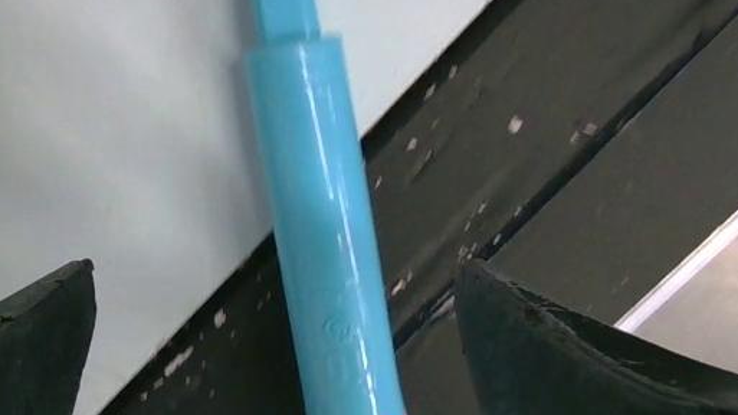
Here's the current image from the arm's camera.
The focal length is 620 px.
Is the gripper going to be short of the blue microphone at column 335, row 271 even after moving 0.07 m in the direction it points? No
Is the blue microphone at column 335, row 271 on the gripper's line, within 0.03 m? No
